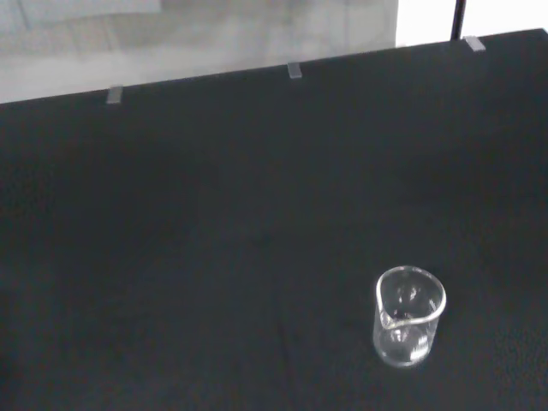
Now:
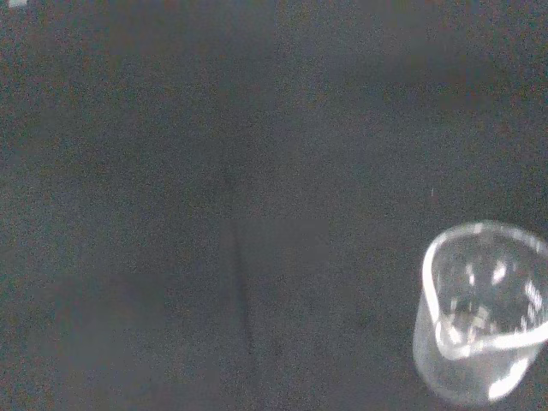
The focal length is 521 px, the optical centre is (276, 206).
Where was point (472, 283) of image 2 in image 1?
[400, 301]
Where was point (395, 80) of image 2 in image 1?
[368, 177]
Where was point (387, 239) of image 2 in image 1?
[360, 277]
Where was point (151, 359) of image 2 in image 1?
[222, 342]
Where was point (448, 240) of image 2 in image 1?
[387, 274]
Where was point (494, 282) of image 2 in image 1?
[411, 299]
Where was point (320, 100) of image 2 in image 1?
[320, 188]
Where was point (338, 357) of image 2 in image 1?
[331, 342]
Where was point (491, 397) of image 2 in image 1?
[412, 360]
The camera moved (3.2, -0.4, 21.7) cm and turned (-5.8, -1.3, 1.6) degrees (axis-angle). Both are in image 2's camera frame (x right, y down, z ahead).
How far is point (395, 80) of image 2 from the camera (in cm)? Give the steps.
In image 1: (368, 177)
Lens distortion: small
With the camera's turn undone = (368, 177) rotated by (5.8, 1.3, -1.6) degrees = (380, 121)
Disparity in y = 121 - 80 = 41 px
Pixels from centre = 121 - 206 = -85 px
Depth = (focal length * move down - pixels from centre * move ahead) / disparity = (521 * (-0.4) - (-85) * 21.7) / 41 = (-208.4 - (-1844.5)) / 41 = 1636.1 / 41 = 39.9 cm
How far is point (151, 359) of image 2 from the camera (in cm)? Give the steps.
In image 1: (222, 342)
Lens distortion: small
With the camera's turn undone = (222, 342) rotated by (5.8, 1.3, -1.6) degrees = (238, 288)
Disparity in x = 238 - 151 = 87 px
Pixels from centre = 238 - 276 = -38 px
Depth = (focal length * move right - pixels from centre * move ahead) / disparity = (521 * 3.2 - (-38) * 21.7) / 87 = (1667.2 - (-824.6)) / 87 = 2491.8 / 87 = 28.6 cm
